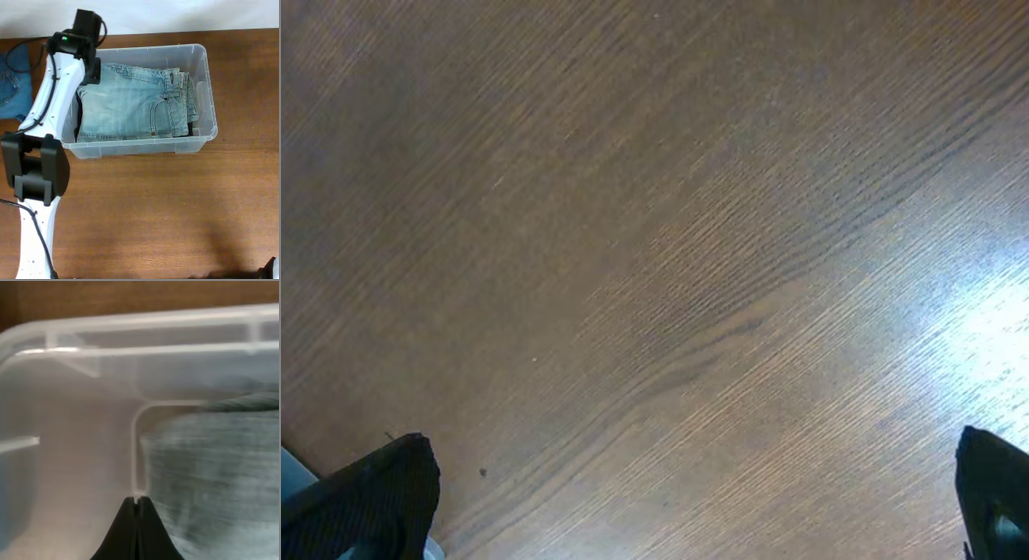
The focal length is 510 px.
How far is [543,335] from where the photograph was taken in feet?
1.061

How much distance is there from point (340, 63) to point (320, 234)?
105mm

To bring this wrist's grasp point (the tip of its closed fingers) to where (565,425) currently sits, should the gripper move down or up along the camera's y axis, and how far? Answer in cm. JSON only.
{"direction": "down", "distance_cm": 6.1}

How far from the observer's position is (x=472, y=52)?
0.296 m

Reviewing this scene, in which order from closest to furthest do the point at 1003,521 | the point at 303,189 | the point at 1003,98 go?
the point at 1003,521 < the point at 1003,98 < the point at 303,189

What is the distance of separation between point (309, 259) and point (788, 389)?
1.034 ft

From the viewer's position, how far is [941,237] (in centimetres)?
28.7

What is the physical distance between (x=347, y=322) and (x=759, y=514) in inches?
11.71

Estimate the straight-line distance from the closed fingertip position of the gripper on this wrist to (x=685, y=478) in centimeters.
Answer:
25.6

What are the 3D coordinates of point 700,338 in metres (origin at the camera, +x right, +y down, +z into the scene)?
(0.029, 0.036, 0.313)

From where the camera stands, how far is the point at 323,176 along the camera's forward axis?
31.9cm

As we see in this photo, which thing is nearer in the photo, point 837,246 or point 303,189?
point 837,246

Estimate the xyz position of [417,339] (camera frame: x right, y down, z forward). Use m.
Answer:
(-0.153, 0.039, 0.333)

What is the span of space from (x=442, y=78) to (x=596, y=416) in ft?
0.743

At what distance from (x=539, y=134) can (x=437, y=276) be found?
0.110 metres

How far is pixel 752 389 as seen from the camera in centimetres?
31.6

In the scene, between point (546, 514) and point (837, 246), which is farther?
point (546, 514)

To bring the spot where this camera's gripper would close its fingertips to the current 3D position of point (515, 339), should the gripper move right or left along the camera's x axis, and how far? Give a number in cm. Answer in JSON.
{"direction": "left", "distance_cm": 9.2}

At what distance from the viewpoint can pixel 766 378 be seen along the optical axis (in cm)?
31.4

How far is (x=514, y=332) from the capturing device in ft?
1.067

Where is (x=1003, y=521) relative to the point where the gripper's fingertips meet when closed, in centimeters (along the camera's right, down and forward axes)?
(5.2, 0.5, -1.7)

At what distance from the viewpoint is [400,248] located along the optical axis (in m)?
0.323

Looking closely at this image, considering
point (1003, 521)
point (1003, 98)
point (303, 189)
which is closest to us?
point (1003, 521)

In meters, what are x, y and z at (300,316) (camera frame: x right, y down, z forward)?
(-0.232, 0.024, 0.339)

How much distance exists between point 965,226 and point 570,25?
0.256m

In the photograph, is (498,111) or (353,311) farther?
(353,311)

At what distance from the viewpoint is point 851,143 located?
11.14 inches
